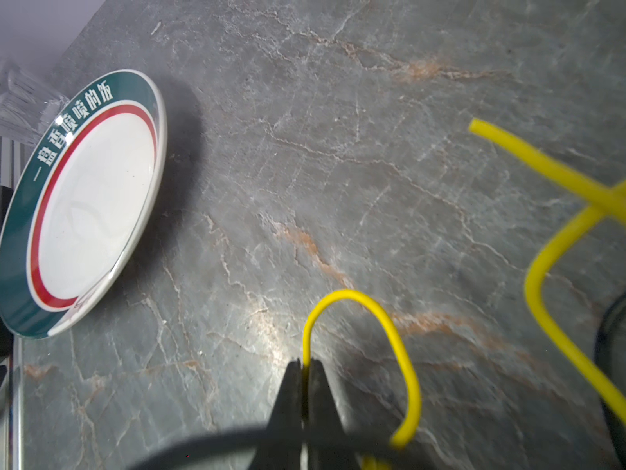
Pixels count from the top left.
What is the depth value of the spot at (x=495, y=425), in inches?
approximately 3.6 in
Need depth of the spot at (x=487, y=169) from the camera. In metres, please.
approximately 0.111 m
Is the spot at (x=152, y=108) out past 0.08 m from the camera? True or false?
true
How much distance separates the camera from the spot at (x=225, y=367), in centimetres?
approximately 13.5 cm
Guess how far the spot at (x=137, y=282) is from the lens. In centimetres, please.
approximately 17.5 cm
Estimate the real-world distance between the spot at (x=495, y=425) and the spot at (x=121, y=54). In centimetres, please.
approximately 40.3 cm
